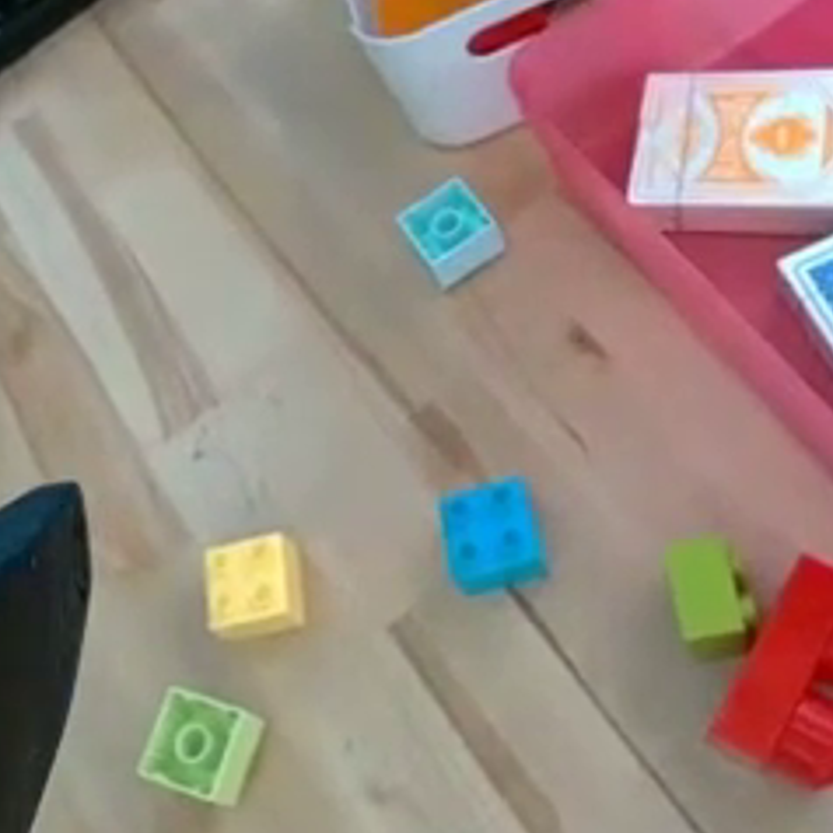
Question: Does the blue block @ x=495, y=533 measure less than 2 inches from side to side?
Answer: yes

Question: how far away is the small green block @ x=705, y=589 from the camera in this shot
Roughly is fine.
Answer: 36 centimeters

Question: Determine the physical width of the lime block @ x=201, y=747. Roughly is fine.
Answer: 4 centimeters

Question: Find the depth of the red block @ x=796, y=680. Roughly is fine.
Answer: 34 centimeters

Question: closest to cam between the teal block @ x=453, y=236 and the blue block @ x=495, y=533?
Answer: the blue block

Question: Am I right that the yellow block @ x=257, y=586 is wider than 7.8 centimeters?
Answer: no

